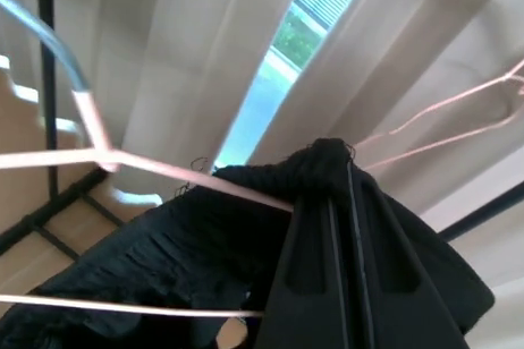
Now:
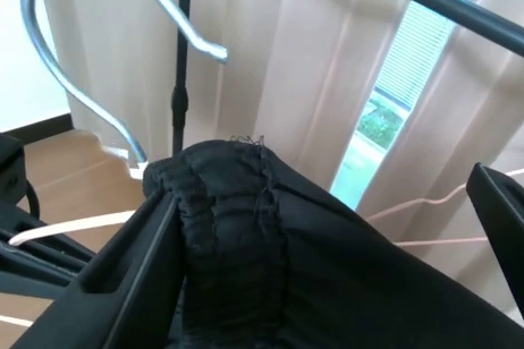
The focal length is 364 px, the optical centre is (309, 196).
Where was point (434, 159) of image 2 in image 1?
[355, 74]
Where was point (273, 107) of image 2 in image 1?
out of view
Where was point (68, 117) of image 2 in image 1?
out of view
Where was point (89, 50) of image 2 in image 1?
out of view
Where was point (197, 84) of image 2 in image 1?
out of view
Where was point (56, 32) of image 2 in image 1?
out of view
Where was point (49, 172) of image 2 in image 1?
out of view
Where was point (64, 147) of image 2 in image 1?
out of view
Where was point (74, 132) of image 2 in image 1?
out of view
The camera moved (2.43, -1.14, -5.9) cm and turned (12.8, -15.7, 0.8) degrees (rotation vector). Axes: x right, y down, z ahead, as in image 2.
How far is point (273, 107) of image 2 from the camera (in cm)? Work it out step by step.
In image 1: out of view, so can't triangulate
Estimated depth ≈ 88.6 cm
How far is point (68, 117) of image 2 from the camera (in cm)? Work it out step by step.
In image 1: out of view, so can't triangulate
Estimated depth ≈ 168.2 cm
